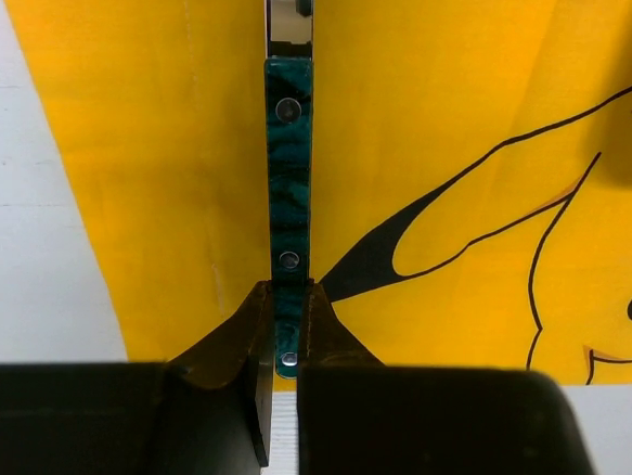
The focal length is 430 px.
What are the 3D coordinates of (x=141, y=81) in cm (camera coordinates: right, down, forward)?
(-4.8, -4.3, 11.6)

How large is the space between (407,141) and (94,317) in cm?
14.0

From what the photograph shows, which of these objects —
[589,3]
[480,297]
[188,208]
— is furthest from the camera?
[480,297]

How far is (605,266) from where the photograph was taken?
0.537 feet

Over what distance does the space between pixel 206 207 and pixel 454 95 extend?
0.274ft

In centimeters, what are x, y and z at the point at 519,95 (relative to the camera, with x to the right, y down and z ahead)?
(5.8, -4.0, 12.2)

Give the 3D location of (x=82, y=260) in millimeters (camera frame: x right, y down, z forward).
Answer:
(-86, 9, 154)

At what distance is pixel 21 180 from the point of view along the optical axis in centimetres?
13.4

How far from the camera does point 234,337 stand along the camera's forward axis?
0.093m

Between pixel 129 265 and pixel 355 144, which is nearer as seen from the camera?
pixel 355 144

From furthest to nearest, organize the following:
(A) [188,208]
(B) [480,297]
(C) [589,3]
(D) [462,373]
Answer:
(B) [480,297], (A) [188,208], (C) [589,3], (D) [462,373]

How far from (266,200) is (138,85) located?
0.050m

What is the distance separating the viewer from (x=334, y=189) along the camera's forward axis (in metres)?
0.138

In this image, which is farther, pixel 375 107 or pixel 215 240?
pixel 215 240

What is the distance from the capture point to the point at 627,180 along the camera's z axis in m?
0.141

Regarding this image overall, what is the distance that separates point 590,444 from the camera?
252 mm

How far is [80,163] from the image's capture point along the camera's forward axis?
5.09 inches

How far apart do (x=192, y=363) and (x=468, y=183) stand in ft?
0.339

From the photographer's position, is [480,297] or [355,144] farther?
[480,297]

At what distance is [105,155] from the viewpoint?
0.420ft

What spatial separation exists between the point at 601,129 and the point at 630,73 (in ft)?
0.054

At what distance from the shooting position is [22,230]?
0.476ft

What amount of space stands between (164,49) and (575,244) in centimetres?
15.1
